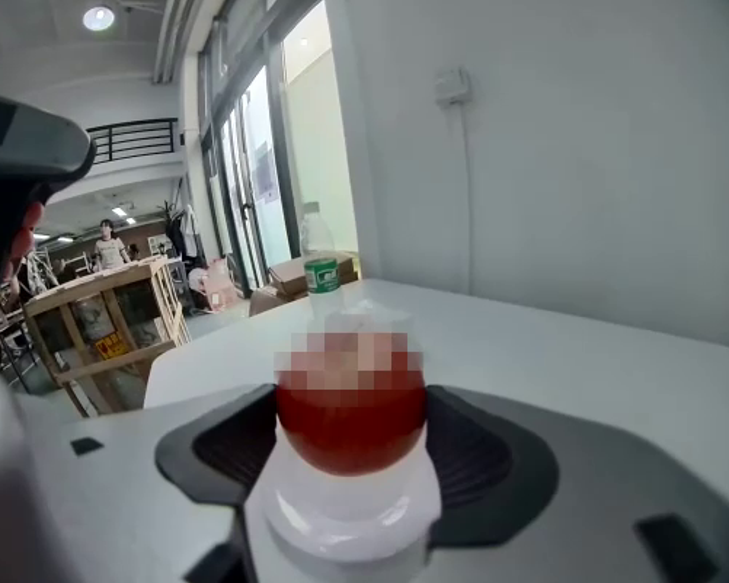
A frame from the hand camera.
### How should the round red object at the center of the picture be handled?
Squeeze it gently from both sides so that it neither bruises nor rolls away.

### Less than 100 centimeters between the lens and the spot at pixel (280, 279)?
yes

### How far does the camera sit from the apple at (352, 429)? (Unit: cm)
7.3 centimeters

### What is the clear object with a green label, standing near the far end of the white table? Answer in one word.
Bottle

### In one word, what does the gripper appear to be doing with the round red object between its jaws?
Grasping

